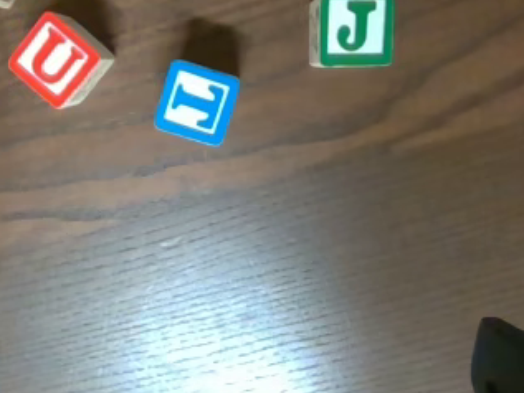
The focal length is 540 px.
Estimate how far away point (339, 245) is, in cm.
27.2
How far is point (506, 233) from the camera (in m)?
0.267
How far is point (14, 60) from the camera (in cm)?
22.7
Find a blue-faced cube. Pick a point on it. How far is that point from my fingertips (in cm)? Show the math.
Where the fingertips would meet: pixel (213, 379), depth ≈ 9.5 cm
Blue-faced cube: pixel (199, 96), depth ≈ 22.7 cm
Ahead = object depth - fingertip depth = 22.7 - 9.5 = 13.2 cm
Right of the fingertips ≈ -0.6 cm
Down from the fingertips ≈ -7.1 cm
Total distance = √(ahead² + right² + down²) = √(13.2² + (-0.6)² + (-7.1)²) = 15.0 cm
